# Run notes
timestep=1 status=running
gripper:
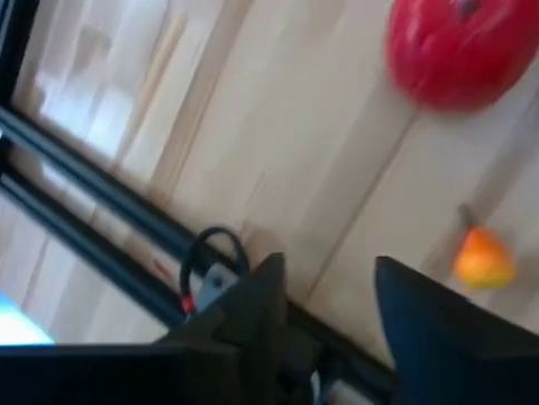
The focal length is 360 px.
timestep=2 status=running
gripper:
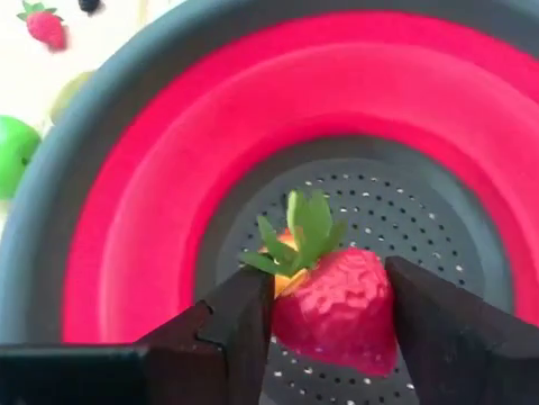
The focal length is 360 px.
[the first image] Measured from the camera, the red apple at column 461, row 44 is 16 centimeters away.
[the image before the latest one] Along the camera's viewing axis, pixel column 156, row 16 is 31 centimeters out.
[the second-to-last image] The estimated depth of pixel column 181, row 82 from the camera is 30 centimeters.
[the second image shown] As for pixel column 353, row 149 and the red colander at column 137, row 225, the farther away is pixel column 353, row 149.
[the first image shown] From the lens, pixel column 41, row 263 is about 38 centimeters away.
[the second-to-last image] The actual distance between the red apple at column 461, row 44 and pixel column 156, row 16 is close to 25 centimeters.
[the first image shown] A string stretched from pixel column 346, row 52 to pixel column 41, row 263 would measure 35 centimeters.
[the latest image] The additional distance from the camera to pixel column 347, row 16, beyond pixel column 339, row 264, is 3 centimeters.
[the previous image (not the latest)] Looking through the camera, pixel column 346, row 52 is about 25 centimeters away.
